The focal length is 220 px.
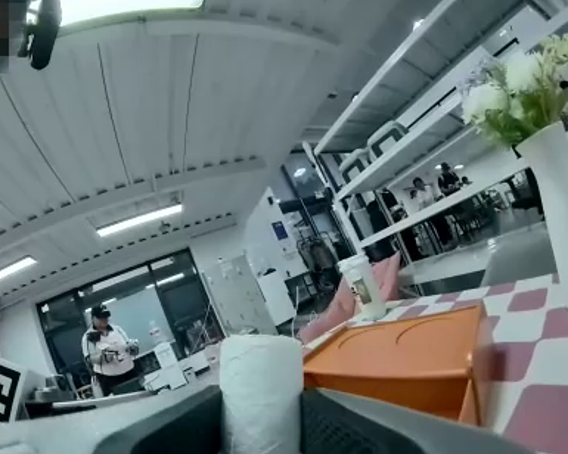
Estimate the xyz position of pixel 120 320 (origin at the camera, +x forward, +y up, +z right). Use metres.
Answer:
(3.529, -1.762, -3.330)

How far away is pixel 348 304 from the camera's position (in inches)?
65.41

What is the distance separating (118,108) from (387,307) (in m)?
2.44

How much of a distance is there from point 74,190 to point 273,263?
3.99 m

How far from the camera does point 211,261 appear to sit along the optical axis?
14.998ft

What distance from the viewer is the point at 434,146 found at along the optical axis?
63.23 inches

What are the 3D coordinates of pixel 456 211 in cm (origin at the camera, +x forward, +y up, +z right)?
(433.2, 49.3, 372.2)

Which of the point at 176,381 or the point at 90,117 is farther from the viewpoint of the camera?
the point at 176,381

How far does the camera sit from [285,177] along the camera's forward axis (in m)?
6.63

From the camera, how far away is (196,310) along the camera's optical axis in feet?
13.86

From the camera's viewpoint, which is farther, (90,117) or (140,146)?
(140,146)

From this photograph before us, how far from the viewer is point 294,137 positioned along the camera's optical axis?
303.7 centimetres

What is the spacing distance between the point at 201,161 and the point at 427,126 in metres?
2.64

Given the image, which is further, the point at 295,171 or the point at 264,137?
the point at 295,171

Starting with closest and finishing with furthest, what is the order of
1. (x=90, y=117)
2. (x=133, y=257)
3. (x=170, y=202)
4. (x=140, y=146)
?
(x=90, y=117)
(x=140, y=146)
(x=170, y=202)
(x=133, y=257)

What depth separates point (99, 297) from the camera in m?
3.57

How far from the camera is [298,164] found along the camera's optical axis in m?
7.10

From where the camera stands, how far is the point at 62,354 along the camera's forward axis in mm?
2770

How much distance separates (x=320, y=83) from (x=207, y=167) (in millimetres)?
1821

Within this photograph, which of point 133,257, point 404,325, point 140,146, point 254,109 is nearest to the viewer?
point 404,325

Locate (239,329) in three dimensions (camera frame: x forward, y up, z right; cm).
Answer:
(373.3, -187.2, -81.0)

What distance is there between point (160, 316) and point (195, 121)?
3713 millimetres

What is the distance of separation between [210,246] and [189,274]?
771 millimetres
